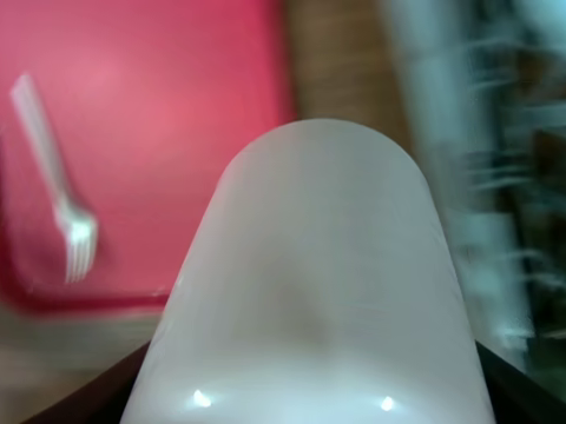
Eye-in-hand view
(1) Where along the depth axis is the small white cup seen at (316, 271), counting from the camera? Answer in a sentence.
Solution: The small white cup seen at (316, 271) appears at a camera distance of 69 mm.
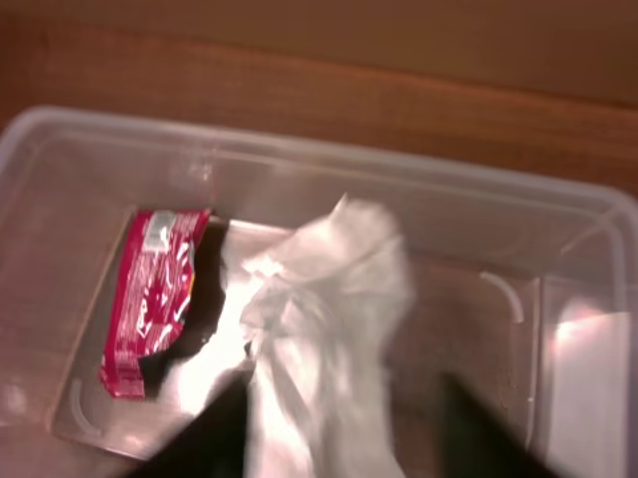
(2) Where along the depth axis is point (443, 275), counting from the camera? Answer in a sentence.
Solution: Point (443, 275) appears at a camera distance of 274 mm.
